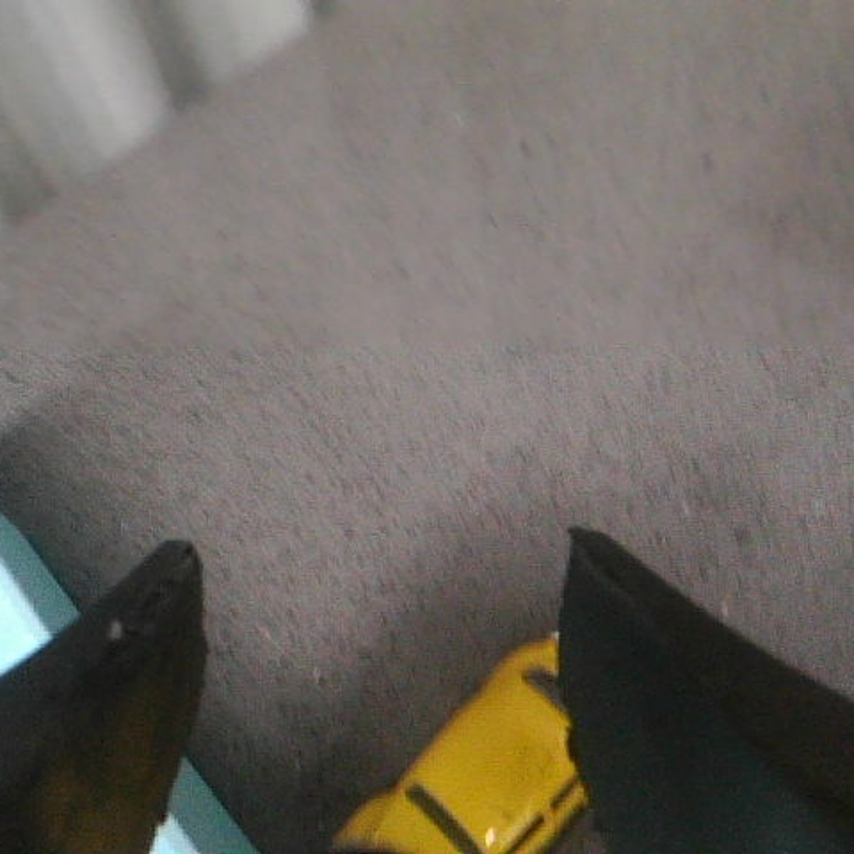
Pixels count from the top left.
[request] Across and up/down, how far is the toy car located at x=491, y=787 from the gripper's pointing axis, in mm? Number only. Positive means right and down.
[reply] 34, 113
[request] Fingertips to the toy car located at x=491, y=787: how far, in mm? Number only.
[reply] 148
